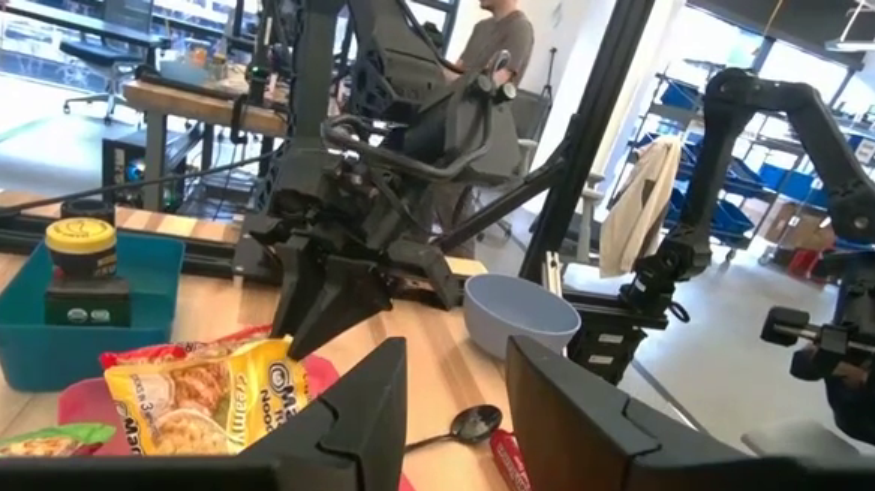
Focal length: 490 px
To blur out the part of the blue box seen at 48,354 for privacy, which half of the image can stay sharp, left or right?
right
If the robot kept only the right half of the image, would the yellow-lidded jar still be visible?
no
